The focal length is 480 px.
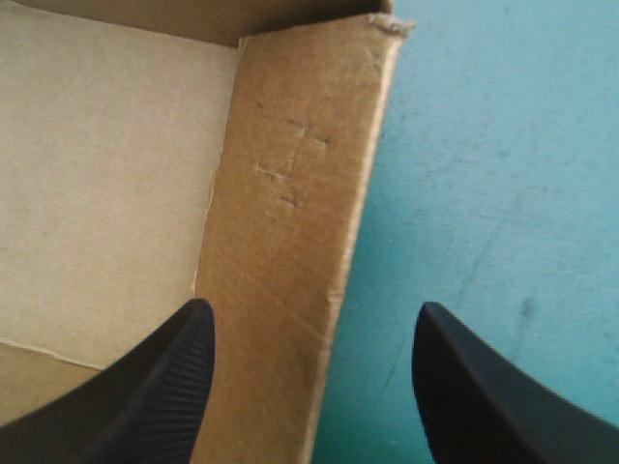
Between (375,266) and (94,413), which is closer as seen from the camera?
(94,413)

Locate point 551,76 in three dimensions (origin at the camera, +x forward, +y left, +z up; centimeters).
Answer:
(22.8, -11.5, 6.3)

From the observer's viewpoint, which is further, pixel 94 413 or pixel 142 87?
pixel 142 87

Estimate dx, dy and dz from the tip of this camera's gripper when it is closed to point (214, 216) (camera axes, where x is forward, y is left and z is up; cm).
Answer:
(10.4, 4.6, 2.9)

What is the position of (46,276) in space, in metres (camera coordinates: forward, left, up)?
(0.251, 0.136, -0.035)

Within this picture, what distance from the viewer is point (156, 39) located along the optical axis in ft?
0.782

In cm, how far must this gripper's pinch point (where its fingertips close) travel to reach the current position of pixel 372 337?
12.6

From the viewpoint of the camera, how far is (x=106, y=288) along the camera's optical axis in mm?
249

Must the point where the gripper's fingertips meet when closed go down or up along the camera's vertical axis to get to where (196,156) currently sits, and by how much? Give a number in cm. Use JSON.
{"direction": "up", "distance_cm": 5.9}

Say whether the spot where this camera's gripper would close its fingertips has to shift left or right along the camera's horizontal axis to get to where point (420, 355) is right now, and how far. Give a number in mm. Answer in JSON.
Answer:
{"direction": "right", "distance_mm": 25}

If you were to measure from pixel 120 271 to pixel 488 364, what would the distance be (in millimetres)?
205

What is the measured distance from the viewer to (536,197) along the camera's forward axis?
0.230 metres

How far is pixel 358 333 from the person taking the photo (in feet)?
0.789

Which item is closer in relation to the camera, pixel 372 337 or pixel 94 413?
pixel 94 413

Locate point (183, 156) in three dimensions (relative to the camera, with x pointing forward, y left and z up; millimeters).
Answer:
(240, 63, 27)

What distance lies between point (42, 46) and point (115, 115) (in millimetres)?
50

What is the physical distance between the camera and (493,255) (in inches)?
9.18

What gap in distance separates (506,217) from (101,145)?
20.4 centimetres

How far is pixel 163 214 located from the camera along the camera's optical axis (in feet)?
0.797

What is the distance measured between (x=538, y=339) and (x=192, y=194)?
184 mm

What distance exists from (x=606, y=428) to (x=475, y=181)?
173mm

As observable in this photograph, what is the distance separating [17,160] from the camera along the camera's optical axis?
0.247 m

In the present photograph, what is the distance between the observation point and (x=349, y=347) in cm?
24.1

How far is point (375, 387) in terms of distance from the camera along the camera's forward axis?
242 millimetres

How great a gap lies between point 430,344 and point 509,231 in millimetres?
146
